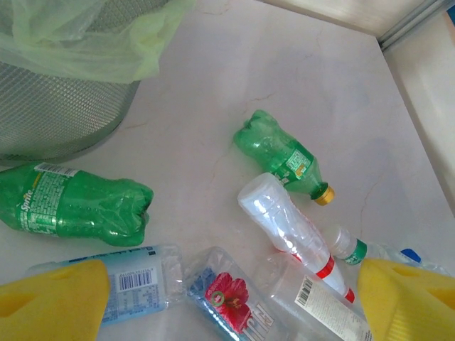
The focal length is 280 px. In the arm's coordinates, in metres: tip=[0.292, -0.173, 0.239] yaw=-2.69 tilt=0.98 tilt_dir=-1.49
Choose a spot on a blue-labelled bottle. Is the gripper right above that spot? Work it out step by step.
Blue-labelled bottle: pixel (135, 281)
Where the gripper would land: (137, 289)
Gap right in the picture ≈ -0.003 m
Gap up in the picture ≈ 0.006 m
Picture right, in the arm's axes = (cos(yaw), sin(yaw)) = (cos(-2.69), sin(-2.69)) = (-0.900, -0.436)
Picture up, in the arm's axes = (-sin(yaw), cos(yaw)) = (0.436, -0.900)
Move = gap right · picture right + gap up · picture up = -0.003 · (-0.900, -0.436) + 0.006 · (0.436, -0.900) = (0.005, -0.004) m
Target = tip + move = (0.292, -0.173) + (0.005, -0.004) = (0.297, -0.177) m
Distance to move = √(0.005² + (-0.004)²) = 0.006 m
Lined up (within 0.02 m)? 0.006 < 0.02, so yes
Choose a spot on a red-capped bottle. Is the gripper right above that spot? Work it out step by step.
Red-capped bottle: pixel (290, 225)
Where the gripper would land: (137, 289)
Gap right in the picture ≈ 0.165 m
Gap up in the picture ≈ 0.069 m
Picture right, in the arm's axes = (cos(yaw), sin(yaw)) = (cos(-2.69), sin(-2.69)) = (-0.900, -0.436)
Picture up, in the arm's axes = (-sin(yaw), cos(yaw)) = (0.436, -0.900)
Move = gap right · picture right + gap up · picture up = 0.165 · (-0.900, -0.436) + 0.069 · (0.436, -0.900) = (-0.118, -0.134) m
Target = tip + move = (0.292, -0.173) + (-0.118, -0.134) = (0.174, -0.307) m
Distance to move = √((-0.118)² + (-0.134)²) = 0.179 m
Lined up (within 0.02 m)? 0.179 ≥ 0.02, so no
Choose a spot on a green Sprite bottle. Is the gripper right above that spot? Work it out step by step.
Green Sprite bottle: pixel (75, 206)
Where the gripper would land: (137, 289)
Gap right in the picture ≈ -0.057 m
Gap up in the picture ≈ 0.061 m
Picture right, in the arm's axes = (cos(yaw), sin(yaw)) = (cos(-2.69), sin(-2.69)) = (-0.900, -0.436)
Picture up, in the arm's axes = (-sin(yaw), cos(yaw)) = (0.436, -0.900)
Move = gap right · picture right + gap up · picture up = -0.057 · (-0.900, -0.436) + 0.061 · (0.436, -0.900) = (0.078, -0.030) m
Target = tip + move = (0.292, -0.173) + (0.078, -0.030) = (0.370, -0.203) m
Distance to move = √(0.078² + (-0.030)²) = 0.084 m
Lined up (within 0.02 m)? 0.084 ≥ 0.02, so no
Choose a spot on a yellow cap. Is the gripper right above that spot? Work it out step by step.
Yellow cap: pixel (325, 195)
Where the gripper would land: (137, 289)
Gap right in the picture ≈ 0.240 m
Gap up in the picture ≈ 0.121 m
Picture right, in the arm's axes = (cos(yaw), sin(yaw)) = (cos(-2.69), sin(-2.69)) = (-0.900, -0.436)
Picture up, in the arm's axes = (-sin(yaw), cos(yaw)) = (0.436, -0.900)
Move = gap right · picture right + gap up · picture up = 0.240 · (-0.900, -0.436) + 0.121 · (0.436, -0.900) = (-0.163, -0.214) m
Target = tip + move = (0.292, -0.173) + (-0.163, -0.214) = (0.129, -0.387) m
Distance to move = √((-0.163)² + (-0.214)²) = 0.269 m
Lined up (within 0.02 m)? 0.269 ≥ 0.02, so no
